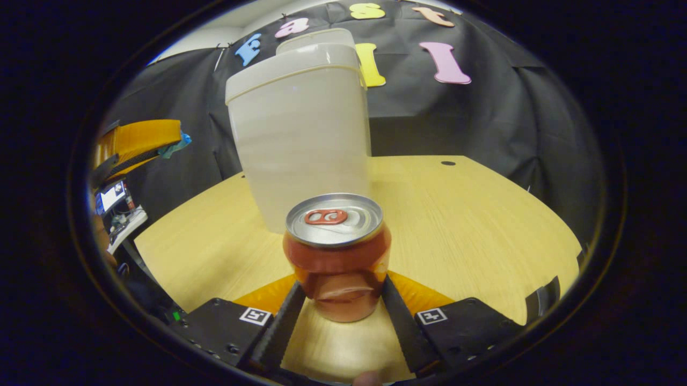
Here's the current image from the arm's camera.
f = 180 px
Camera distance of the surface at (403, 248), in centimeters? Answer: The depth is 20.0 cm.
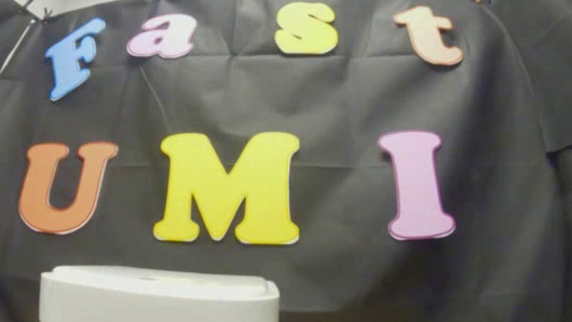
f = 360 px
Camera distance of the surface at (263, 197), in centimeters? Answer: The depth is 80.4 cm.
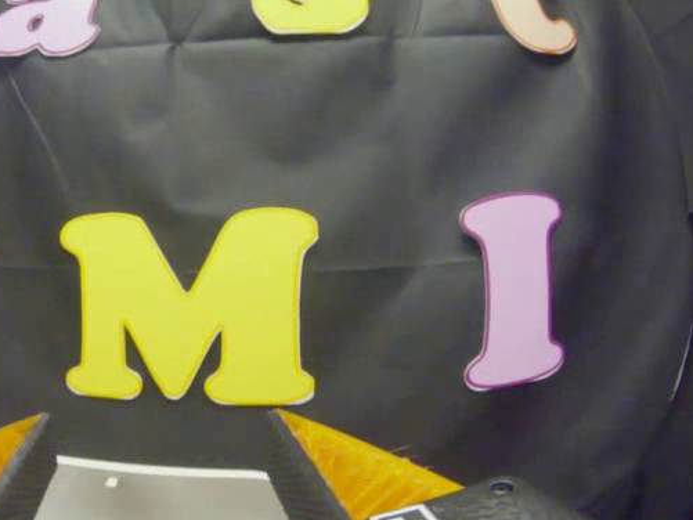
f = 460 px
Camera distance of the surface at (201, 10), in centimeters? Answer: The depth is 56.1 cm.
